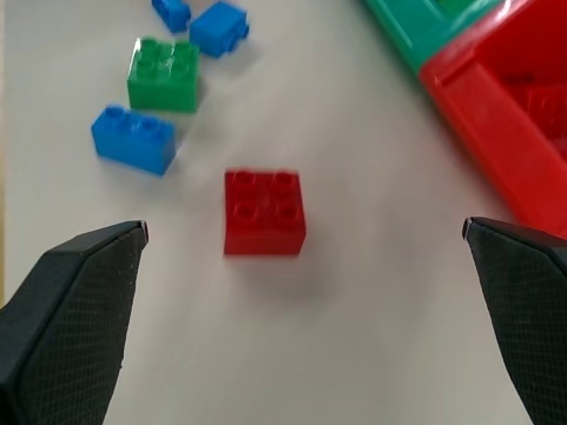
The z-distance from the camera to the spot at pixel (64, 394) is 0.065 meters.
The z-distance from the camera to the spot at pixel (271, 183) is 0.194 meters.
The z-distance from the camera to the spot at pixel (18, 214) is 0.192 meters.
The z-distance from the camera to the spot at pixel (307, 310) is 0.184 meters.
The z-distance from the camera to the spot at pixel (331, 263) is 0.198 meters.
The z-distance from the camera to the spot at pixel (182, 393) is 0.158 meters.
